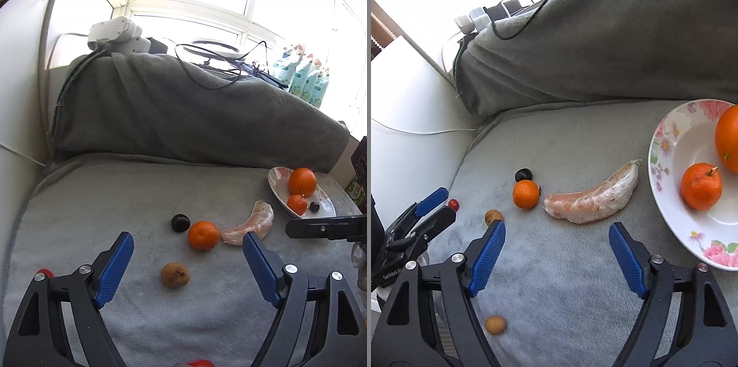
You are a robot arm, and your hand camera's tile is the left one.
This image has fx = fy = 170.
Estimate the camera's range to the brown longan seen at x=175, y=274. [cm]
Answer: 15.4 cm.
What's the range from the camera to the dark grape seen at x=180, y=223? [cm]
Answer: 21.5 cm.
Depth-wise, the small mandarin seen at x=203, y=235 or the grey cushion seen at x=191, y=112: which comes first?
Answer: The small mandarin.
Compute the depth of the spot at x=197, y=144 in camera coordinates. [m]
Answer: 0.321 m.
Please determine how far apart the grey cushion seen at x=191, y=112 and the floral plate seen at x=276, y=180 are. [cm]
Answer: 21.7 cm.
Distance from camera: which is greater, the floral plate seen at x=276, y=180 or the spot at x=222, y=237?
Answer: The floral plate seen at x=276, y=180.
